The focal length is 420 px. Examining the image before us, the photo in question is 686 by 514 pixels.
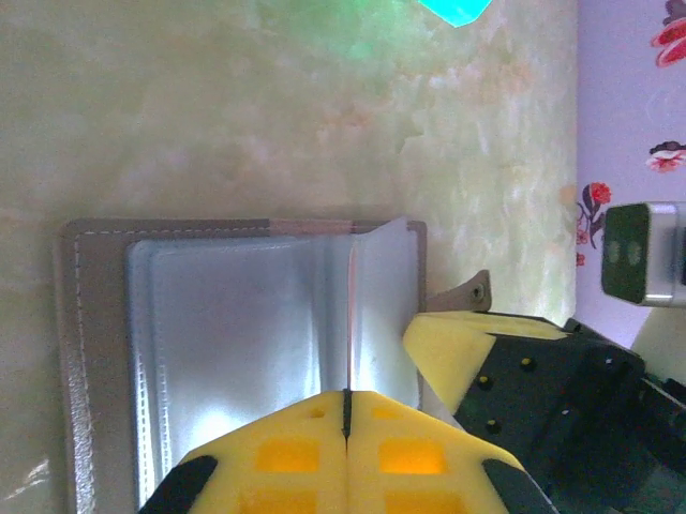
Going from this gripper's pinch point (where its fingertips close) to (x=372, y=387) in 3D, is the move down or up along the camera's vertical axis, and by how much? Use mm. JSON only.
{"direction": "down", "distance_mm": 23}

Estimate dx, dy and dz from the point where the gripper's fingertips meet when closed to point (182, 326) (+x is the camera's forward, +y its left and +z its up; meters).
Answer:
(0.009, 0.041, 0.013)

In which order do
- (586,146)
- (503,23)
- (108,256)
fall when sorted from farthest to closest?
(586,146) > (503,23) > (108,256)

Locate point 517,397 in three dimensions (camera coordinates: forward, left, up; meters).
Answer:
(0.158, -0.066, -0.053)

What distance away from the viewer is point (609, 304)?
57.4 cm

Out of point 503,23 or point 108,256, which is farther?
point 503,23

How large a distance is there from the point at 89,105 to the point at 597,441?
19.2cm

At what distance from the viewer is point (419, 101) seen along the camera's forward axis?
21.0 cm

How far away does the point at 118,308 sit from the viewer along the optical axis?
0.309 feet

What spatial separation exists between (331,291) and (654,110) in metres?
0.555

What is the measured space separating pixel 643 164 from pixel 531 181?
10.30 inches

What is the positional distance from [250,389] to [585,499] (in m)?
0.123

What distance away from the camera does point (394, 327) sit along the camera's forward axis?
0.184 m

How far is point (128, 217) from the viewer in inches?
3.98

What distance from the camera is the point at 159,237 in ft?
0.335

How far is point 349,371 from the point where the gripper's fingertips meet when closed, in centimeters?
6.1

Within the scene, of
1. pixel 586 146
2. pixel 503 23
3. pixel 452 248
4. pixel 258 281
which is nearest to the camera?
pixel 258 281

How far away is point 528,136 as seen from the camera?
1.185 ft

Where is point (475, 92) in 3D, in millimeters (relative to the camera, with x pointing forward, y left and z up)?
(265, -84, 104)

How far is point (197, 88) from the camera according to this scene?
0.114m

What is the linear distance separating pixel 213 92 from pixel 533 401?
0.500ft

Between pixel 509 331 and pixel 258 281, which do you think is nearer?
pixel 258 281

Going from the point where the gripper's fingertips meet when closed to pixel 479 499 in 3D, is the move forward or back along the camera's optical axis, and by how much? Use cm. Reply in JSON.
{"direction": "back", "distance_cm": 4.2}

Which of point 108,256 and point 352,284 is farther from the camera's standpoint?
point 352,284

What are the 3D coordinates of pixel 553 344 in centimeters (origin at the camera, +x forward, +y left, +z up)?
(15.4, -7.7, -3.2)

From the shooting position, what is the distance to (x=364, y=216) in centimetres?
17.7

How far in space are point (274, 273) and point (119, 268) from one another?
4.3 centimetres
